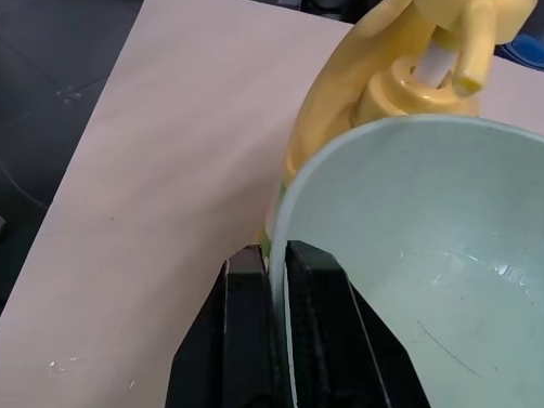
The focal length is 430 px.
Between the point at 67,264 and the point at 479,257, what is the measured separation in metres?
0.20

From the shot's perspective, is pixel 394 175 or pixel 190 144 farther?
pixel 190 144

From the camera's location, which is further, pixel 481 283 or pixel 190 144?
pixel 190 144

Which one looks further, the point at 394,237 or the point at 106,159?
the point at 106,159

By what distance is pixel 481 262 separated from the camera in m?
0.15

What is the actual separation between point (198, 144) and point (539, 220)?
8.71 inches

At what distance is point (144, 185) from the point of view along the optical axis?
0.900 feet

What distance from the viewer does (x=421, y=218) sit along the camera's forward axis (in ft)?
0.48

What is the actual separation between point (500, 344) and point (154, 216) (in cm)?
19.4

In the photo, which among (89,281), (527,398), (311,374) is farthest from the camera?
(89,281)

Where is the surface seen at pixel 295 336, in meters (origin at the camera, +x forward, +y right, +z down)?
(0.071, 0.004, 0.022)

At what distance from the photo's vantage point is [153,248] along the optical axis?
0.24 m

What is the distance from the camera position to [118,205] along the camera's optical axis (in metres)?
0.26

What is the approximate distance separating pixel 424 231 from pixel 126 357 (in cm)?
15.1

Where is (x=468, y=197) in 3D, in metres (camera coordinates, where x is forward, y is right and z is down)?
(0.148, 0.067, -0.002)

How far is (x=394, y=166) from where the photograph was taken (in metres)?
0.13

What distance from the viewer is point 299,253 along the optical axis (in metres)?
0.08

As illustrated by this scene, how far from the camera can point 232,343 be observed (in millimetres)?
63

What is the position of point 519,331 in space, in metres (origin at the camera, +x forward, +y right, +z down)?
(0.141, 0.081, 0.042)

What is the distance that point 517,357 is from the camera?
0.14 m

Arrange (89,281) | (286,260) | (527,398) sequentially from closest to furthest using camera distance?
(286,260) < (527,398) < (89,281)

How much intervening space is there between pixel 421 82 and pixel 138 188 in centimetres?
18.7
